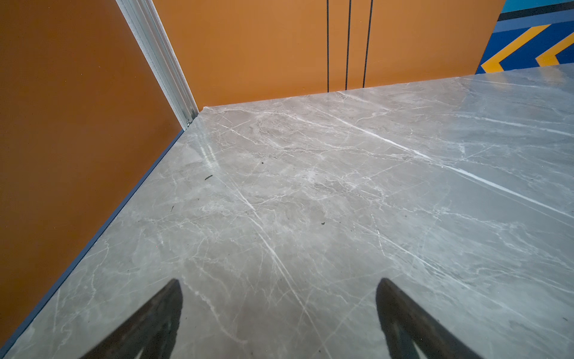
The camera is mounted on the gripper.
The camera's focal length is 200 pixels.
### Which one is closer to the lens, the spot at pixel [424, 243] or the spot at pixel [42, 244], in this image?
spot at pixel [424, 243]

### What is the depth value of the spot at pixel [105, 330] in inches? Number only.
6.6

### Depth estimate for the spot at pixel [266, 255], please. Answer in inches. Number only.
7.5

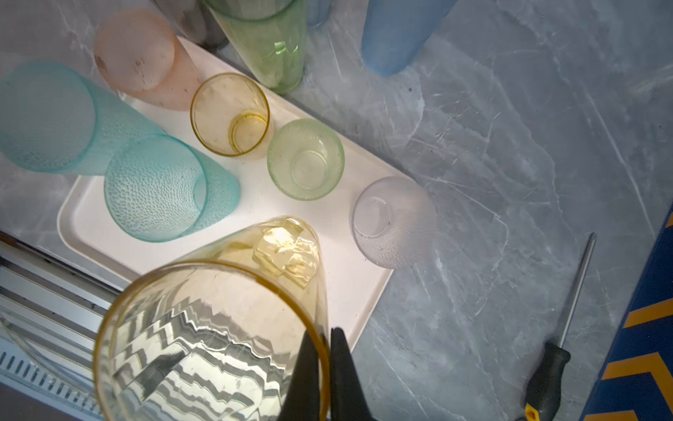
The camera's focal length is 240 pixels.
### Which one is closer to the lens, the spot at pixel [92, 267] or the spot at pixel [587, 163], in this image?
spot at pixel [92, 267]

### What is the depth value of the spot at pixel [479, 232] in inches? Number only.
13.0

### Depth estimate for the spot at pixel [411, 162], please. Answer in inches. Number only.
12.6

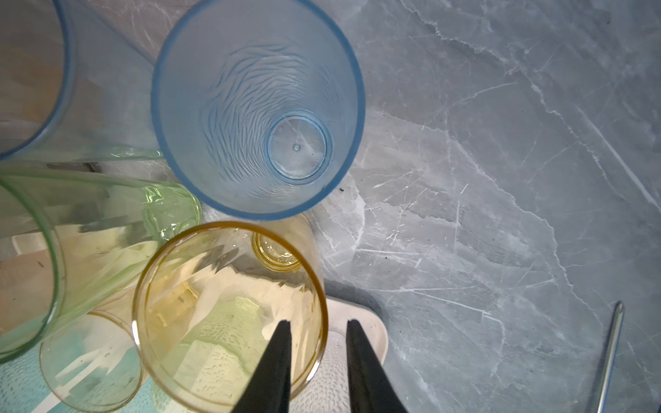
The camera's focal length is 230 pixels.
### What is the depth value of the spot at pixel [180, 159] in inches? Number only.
3.7

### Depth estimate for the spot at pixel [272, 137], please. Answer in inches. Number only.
8.9

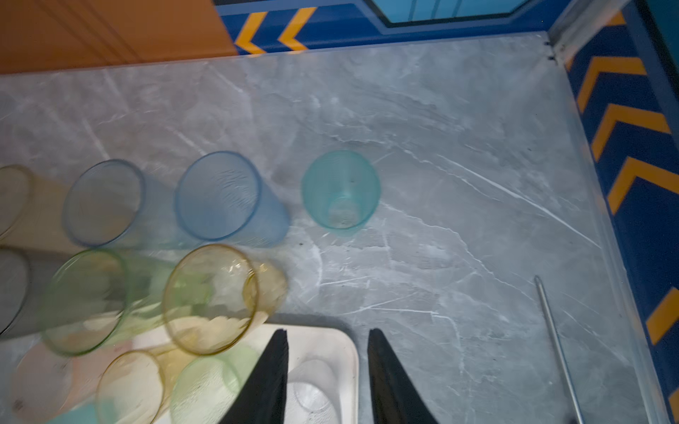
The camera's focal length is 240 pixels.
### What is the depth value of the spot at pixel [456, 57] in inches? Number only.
15.8

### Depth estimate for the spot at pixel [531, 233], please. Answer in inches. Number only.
12.6

